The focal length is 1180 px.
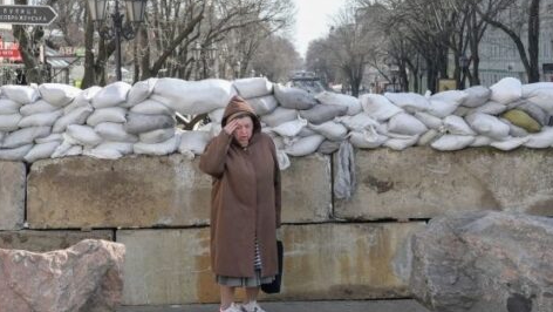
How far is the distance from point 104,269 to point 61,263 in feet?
0.79

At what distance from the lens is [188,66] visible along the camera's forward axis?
161 ft

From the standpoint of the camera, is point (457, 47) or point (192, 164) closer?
point (192, 164)

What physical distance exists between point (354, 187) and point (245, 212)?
3.66 feet

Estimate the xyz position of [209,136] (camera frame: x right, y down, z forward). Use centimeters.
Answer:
(-48, -14, 844)

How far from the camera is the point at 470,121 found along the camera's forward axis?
8.46 metres

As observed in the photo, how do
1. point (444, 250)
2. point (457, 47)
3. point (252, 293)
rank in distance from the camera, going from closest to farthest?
point (444, 250) < point (252, 293) < point (457, 47)

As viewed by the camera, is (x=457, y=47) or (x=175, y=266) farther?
(x=457, y=47)

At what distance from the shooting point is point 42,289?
20.8 feet

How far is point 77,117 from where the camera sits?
841 cm

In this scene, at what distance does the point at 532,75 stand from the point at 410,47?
1460 inches

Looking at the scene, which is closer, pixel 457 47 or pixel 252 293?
pixel 252 293

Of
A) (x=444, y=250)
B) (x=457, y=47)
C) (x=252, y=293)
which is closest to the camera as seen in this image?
(x=444, y=250)

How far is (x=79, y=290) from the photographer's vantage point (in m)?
6.44

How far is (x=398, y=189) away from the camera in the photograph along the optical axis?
8.45 metres

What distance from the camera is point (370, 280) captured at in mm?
8463

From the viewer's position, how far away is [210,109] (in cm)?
843

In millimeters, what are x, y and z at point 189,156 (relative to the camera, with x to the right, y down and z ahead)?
(-614, 4, 8345)

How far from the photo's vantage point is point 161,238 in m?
8.41

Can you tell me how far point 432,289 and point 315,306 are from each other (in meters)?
1.90

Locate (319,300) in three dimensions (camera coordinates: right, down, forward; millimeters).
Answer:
(306, 1036, 8485)

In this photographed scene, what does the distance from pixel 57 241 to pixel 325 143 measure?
6.58ft

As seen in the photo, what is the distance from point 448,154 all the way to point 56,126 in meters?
2.80
